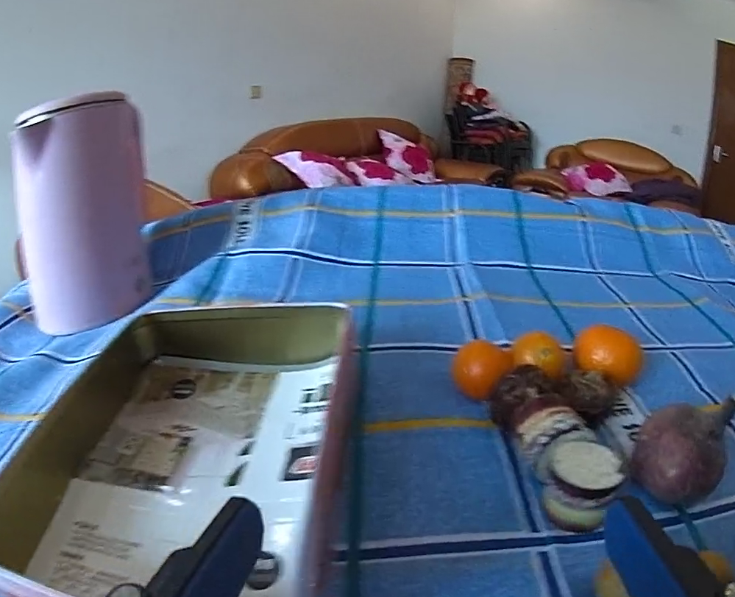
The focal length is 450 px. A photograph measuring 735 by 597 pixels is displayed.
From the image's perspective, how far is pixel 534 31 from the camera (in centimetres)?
363.5

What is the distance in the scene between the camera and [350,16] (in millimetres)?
2993

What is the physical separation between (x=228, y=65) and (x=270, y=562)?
2.81 m

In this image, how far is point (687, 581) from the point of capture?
5.5 centimetres

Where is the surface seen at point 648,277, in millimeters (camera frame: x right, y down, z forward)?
(304, -34, 425)

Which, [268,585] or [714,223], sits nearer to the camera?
[268,585]

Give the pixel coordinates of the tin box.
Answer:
(327,477)

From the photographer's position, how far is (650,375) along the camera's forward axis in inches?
10.29

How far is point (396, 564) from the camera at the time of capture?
0.15m

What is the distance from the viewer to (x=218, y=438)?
8.89 inches

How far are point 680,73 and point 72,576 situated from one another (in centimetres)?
464.0

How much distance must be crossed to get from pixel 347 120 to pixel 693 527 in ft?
10.48

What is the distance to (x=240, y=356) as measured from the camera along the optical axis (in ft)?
0.94

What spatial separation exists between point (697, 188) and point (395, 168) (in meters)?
2.49

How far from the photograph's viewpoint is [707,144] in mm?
3054

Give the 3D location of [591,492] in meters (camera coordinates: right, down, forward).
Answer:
(0.087, 0.074, 0.147)

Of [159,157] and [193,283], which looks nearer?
[193,283]

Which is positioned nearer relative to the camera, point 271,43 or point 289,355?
point 289,355
